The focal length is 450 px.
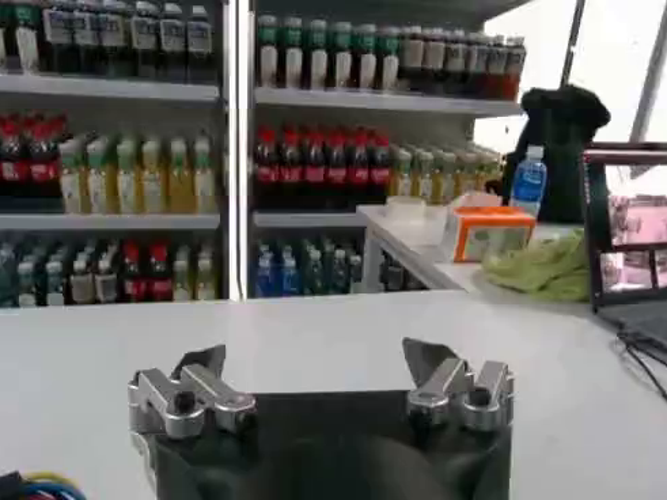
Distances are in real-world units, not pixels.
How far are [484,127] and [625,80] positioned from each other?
983 mm

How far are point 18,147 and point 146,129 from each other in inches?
17.41

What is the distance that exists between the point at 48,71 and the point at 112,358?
3.435ft

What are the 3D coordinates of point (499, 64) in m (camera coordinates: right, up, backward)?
(0.516, 0.578, -1.441)

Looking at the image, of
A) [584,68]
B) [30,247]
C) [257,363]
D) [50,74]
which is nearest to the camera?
[257,363]

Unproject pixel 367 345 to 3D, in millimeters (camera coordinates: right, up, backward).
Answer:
(39, -112, -527)

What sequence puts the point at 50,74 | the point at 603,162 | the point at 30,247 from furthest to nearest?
the point at 30,247 > the point at 50,74 > the point at 603,162

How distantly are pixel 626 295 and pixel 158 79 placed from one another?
3.945ft

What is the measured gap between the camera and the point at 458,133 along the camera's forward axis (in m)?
1.823

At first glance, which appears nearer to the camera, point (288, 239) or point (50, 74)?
point (50, 74)

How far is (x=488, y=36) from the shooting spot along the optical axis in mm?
1417

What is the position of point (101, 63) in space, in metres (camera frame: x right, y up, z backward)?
(-0.627, 0.503, -1.177)

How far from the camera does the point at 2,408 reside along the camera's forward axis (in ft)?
1.206

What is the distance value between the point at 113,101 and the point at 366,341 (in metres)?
1.343

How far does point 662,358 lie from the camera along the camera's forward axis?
552 mm

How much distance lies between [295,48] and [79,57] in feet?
1.911

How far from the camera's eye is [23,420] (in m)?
0.356

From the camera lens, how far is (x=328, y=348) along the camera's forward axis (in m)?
0.516

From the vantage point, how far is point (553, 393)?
0.469m

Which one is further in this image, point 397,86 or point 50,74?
point 397,86

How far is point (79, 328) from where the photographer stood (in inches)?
19.89

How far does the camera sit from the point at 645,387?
1.615 feet

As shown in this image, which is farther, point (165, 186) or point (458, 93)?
point (458, 93)
